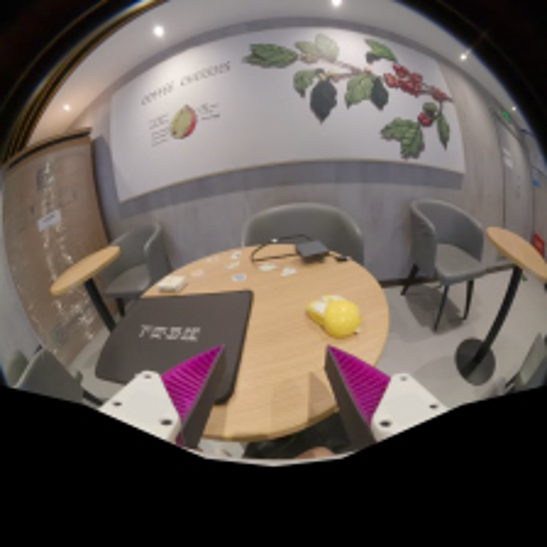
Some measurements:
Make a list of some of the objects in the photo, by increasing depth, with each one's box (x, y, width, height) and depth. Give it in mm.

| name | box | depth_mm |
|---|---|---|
| small round wooden table | [176, 247, 212, 195] | 233 |
| yellow ball | [325, 300, 36, 37] | 290 |
| small white paper piece | [156, 276, 30, 17] | 466 |
| gray chair | [242, 203, 122, 61] | 1178 |
| gray chair | [100, 225, 71, 90] | 1701 |

